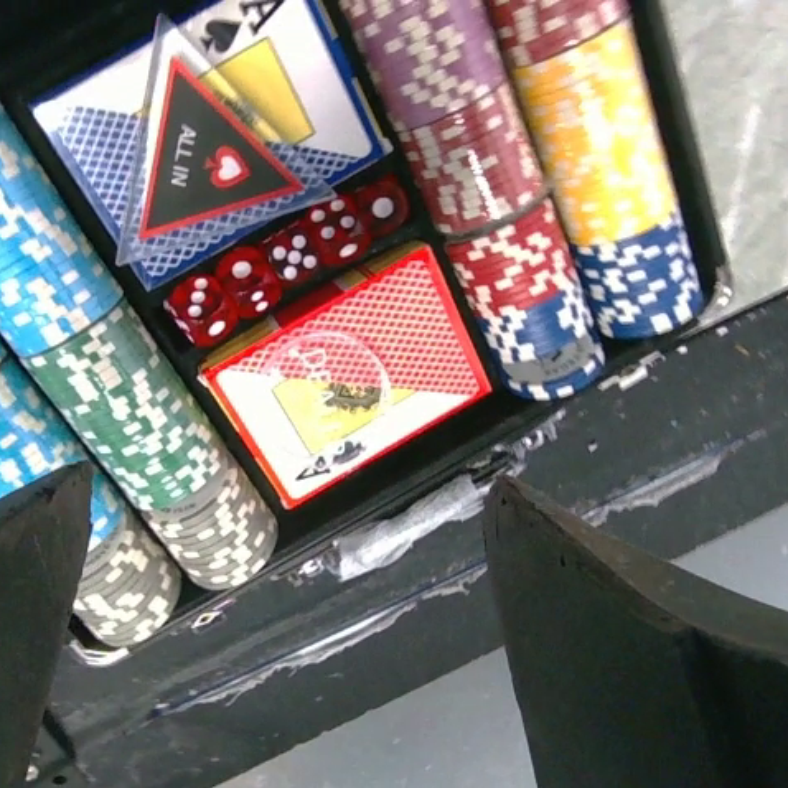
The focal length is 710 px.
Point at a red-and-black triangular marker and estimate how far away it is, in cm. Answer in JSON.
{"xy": [218, 173], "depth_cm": 21.4}
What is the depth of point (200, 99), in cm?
20.6
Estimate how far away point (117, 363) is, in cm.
22.7
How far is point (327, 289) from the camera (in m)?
0.256
